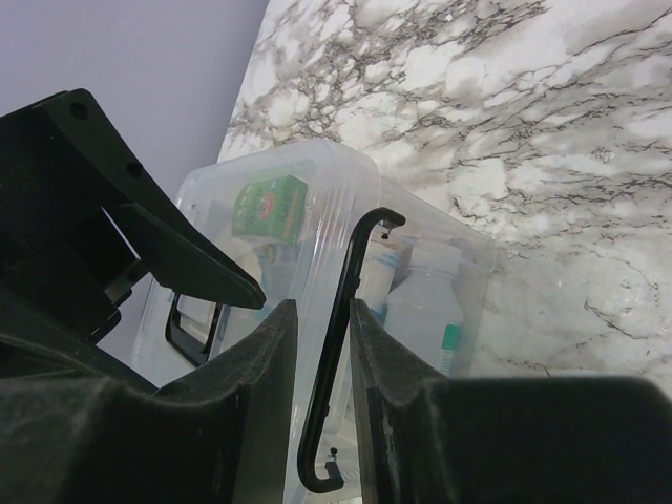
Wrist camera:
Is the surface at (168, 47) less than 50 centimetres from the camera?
no
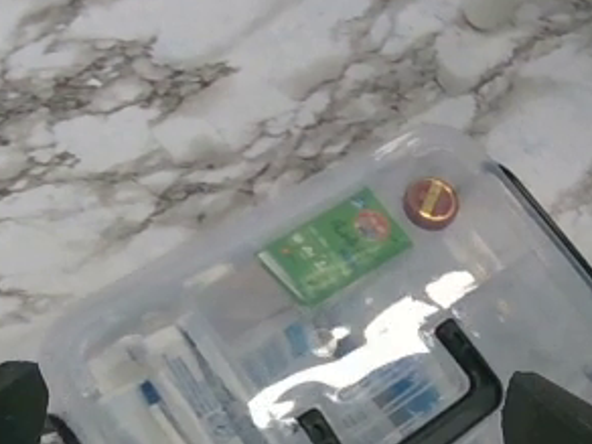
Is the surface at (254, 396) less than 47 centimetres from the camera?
yes
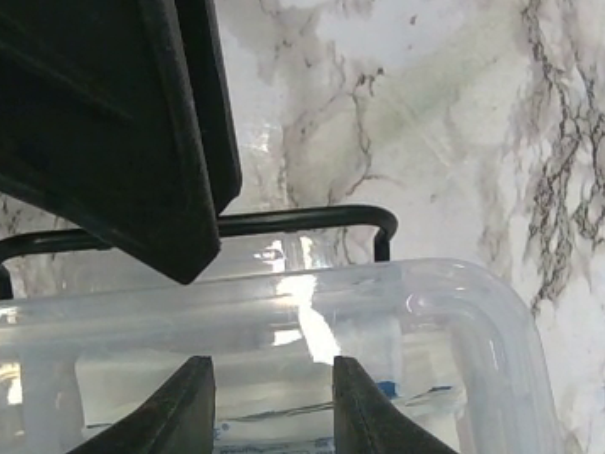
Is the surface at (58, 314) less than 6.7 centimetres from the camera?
no
